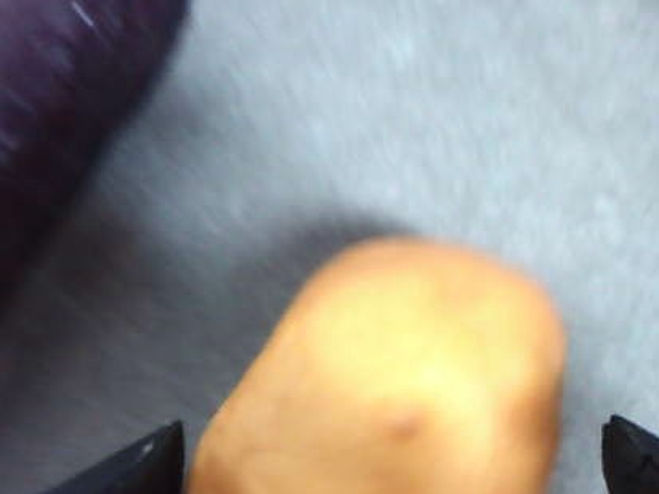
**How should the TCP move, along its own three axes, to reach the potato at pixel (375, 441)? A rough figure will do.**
Left: 0 cm, up: 1 cm, back: 2 cm.

